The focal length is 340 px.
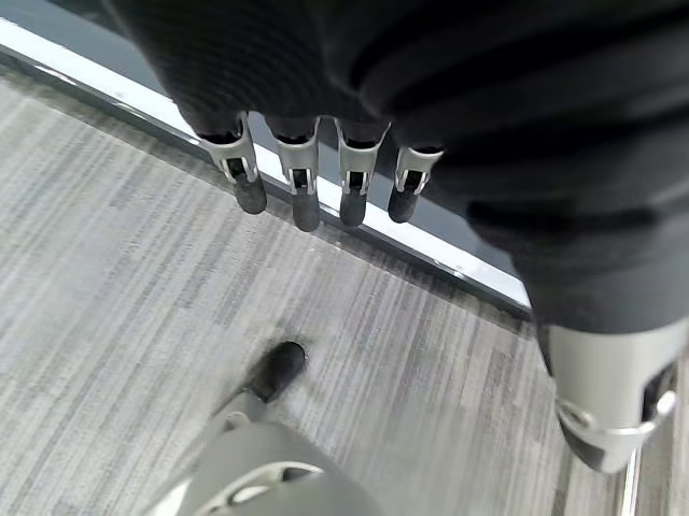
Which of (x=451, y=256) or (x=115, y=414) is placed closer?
(x=115, y=414)

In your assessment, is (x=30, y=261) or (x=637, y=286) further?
(x=30, y=261)

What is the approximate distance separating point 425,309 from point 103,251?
0.54 metres

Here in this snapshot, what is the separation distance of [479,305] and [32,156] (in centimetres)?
79.7

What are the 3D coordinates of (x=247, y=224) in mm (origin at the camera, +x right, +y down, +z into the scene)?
(-183, -93, 587)

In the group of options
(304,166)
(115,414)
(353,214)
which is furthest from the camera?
(115,414)

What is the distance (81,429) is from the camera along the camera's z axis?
0.48 meters

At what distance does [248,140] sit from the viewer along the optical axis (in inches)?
4.88

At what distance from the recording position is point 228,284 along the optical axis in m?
0.56

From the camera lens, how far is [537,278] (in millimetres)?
70

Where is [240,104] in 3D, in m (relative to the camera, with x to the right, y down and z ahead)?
(-0.025, -0.039, 0.076)

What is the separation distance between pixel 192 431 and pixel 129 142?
481mm

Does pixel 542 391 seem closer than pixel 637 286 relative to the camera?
No

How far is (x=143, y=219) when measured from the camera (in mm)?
547

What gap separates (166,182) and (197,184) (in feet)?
0.16

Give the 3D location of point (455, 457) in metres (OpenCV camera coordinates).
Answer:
(0.178, 0.310, 0.581)

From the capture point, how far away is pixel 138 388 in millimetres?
502

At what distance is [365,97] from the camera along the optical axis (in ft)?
0.20

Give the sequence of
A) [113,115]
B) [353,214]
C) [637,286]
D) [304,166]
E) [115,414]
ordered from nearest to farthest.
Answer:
1. [637,286]
2. [304,166]
3. [353,214]
4. [115,414]
5. [113,115]

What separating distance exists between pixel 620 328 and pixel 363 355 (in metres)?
0.53

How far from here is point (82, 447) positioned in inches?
18.66

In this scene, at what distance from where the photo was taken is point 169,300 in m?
0.53

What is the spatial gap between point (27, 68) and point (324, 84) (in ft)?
2.48
